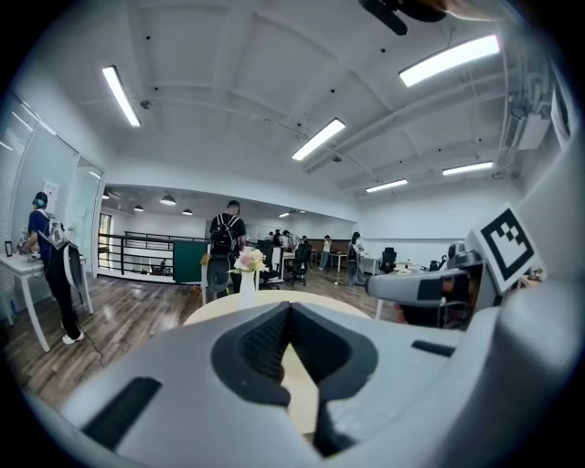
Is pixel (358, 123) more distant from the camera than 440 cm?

No

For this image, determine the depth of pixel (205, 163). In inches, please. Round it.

About 103 in

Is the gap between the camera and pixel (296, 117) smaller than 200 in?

Yes

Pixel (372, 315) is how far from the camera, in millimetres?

About 1872 mm

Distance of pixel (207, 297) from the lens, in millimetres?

About 2138 mm

